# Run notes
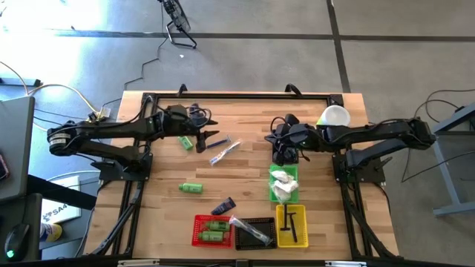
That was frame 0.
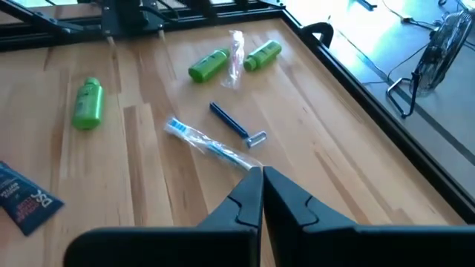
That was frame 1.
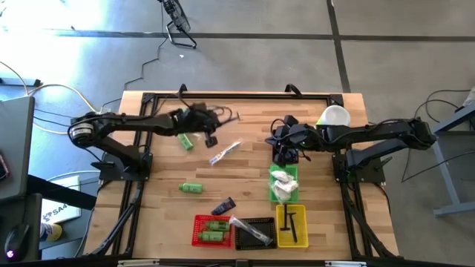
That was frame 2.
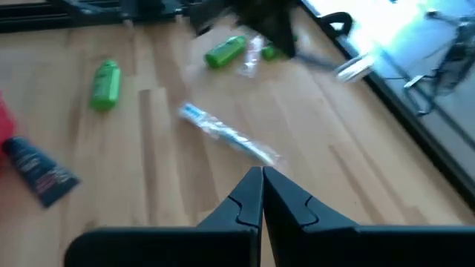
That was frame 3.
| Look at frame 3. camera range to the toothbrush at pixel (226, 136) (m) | 0.359 |
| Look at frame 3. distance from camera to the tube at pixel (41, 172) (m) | 0.294 |
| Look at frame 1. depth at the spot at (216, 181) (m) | 0.332 |
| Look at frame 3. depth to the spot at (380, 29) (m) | 2.221 |
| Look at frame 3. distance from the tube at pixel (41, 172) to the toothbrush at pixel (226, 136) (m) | 0.240 |
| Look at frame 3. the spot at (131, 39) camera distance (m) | 0.488 |
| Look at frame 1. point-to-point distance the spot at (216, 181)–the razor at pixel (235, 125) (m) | 0.099 |
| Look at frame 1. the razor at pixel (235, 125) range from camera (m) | 0.388 |
